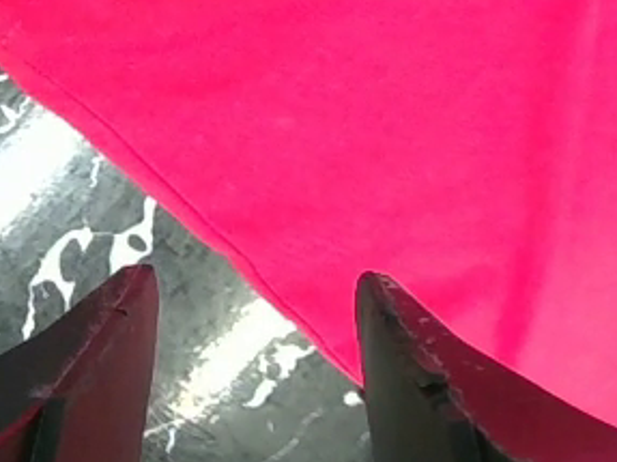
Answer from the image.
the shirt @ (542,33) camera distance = 24.8 cm
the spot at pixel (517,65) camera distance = 25.1 cm
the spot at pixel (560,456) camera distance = 7.5 cm
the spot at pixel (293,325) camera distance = 27.3 cm
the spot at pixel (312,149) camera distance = 24.4 cm
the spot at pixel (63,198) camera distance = 23.3 cm
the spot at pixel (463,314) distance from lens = 28.5 cm
